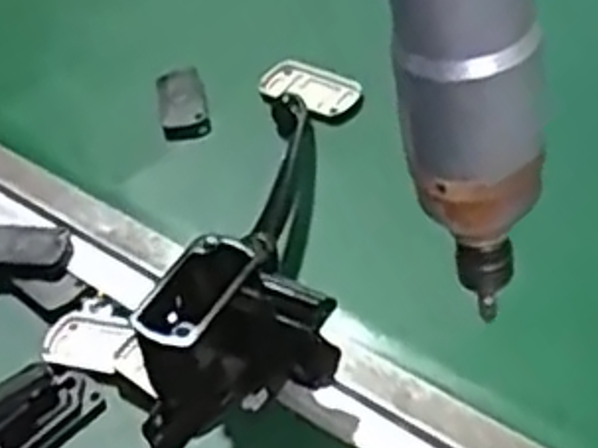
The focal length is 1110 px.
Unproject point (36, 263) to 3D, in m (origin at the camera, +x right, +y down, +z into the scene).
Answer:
(-0.118, 0.018, 0.498)

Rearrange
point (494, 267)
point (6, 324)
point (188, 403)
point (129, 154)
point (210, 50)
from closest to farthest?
point (494, 267)
point (188, 403)
point (6, 324)
point (129, 154)
point (210, 50)

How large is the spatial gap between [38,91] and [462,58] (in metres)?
0.376

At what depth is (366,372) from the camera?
43.6cm

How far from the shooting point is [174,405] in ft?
1.297

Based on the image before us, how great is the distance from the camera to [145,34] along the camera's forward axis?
0.627m

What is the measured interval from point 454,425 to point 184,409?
0.339ft

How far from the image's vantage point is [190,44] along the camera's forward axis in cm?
62.8

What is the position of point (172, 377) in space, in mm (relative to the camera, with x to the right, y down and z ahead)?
(-45, 55, 396)

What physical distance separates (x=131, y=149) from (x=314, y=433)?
7.93 inches

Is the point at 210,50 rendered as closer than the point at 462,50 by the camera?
No

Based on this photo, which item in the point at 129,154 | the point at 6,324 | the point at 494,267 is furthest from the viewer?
the point at 129,154

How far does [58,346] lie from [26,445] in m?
0.055

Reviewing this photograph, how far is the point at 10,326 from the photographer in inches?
19.01

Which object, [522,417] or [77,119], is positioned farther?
[77,119]

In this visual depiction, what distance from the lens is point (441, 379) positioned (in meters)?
0.437

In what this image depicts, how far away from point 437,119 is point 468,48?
0.081 feet

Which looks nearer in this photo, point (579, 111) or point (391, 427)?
point (391, 427)

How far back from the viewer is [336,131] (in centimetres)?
55.2

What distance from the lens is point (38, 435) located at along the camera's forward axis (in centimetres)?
43.7

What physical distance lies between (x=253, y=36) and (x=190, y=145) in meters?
0.108

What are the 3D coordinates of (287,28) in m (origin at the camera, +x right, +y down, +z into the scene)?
(-0.007, -0.111, 0.637)

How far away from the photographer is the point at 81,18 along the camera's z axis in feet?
2.094
